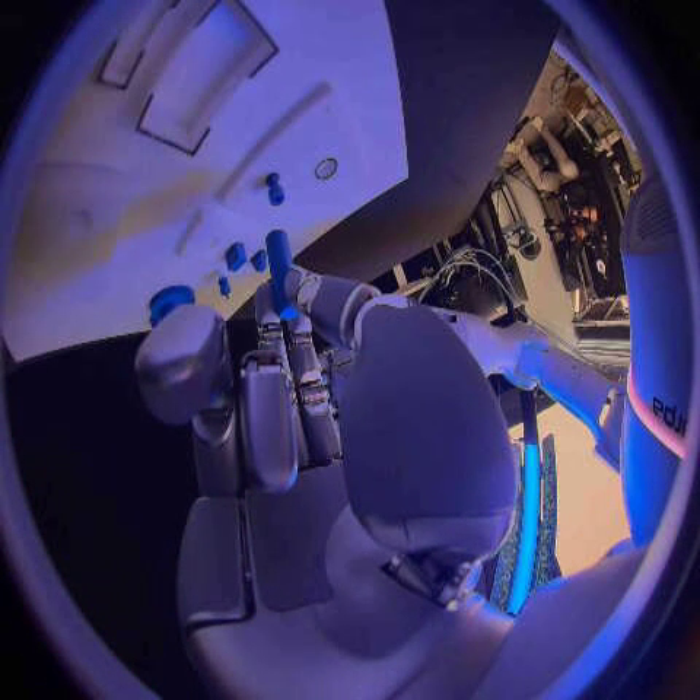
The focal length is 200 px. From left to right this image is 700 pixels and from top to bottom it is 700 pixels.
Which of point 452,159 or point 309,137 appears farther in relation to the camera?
point 452,159

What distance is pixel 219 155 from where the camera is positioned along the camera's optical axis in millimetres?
93

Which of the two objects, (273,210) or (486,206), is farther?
(486,206)

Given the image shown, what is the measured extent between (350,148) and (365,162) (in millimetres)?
30

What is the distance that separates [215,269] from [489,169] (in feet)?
1.515

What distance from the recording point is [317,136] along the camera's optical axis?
11.9 cm

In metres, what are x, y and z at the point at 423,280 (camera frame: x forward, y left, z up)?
(1.343, -0.574, 0.411)

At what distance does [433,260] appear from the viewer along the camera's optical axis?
1.330 meters

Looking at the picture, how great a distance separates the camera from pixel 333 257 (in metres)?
0.361

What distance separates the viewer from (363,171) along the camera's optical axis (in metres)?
0.180

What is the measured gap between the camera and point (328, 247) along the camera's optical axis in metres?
0.314

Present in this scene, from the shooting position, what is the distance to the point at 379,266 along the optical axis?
0.551m

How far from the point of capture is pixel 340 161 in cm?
15.4

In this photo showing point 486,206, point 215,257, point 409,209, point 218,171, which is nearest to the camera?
point 218,171

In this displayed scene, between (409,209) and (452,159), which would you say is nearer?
(452,159)

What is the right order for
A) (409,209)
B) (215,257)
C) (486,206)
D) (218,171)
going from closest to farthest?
(218,171)
(215,257)
(409,209)
(486,206)

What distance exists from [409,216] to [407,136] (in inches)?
7.46

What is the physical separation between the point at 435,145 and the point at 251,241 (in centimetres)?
23.7

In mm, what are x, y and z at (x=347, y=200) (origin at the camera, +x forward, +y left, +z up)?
(217, -2, 150)

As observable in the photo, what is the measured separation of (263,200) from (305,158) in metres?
0.050

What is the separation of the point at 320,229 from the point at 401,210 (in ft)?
0.505

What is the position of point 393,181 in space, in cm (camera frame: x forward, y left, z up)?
(21.6, -6.2, 17.8)

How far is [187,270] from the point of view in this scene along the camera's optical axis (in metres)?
0.170
